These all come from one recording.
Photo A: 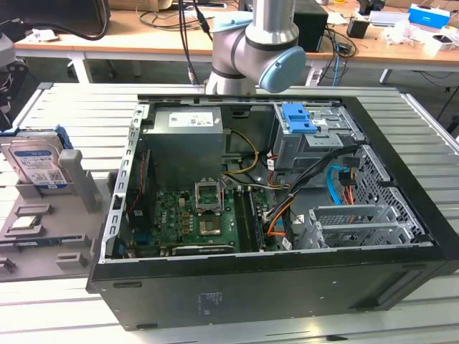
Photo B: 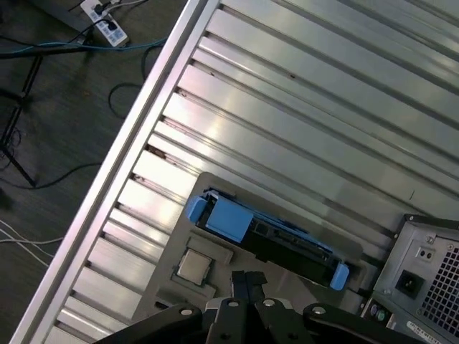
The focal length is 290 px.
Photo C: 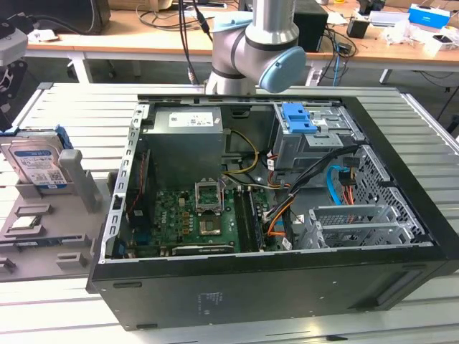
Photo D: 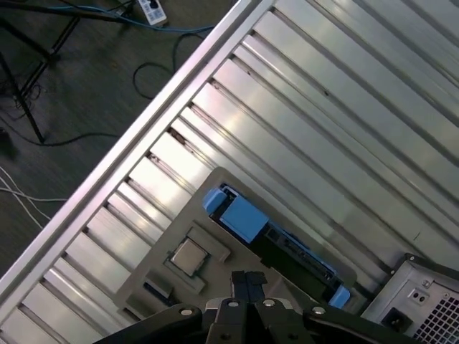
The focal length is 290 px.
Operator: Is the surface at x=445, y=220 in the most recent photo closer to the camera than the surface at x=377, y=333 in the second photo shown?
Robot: no
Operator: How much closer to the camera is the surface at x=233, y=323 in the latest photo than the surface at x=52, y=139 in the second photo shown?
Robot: 108.6 cm
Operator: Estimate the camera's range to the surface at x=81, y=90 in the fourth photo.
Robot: ~118.7 cm
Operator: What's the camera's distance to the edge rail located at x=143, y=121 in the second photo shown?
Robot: ~35.5 cm
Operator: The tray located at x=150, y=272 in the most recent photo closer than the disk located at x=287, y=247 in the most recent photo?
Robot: no
